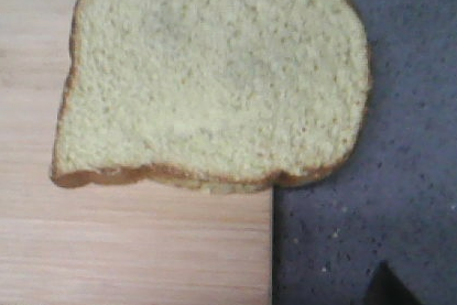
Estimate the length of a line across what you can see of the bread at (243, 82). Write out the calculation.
Real size ≈ 13.8 cm
Opposite edges: (68, 74), (368, 89)
Size in the image = √((368 - 68)² + (89 - 74)²) = 300 px
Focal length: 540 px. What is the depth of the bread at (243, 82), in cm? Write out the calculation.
Distance from the camera = focal length × real size / size in the image = 540 × 13.8 / 300 = 24.8 cm
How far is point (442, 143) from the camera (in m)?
0.27
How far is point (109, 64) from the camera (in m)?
0.26
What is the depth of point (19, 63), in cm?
28.1
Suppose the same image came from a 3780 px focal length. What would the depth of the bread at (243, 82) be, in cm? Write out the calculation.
Distance from the camera = focal length × real size / size in the image = 3780 × 13.8 / 300 = 173.9 cm
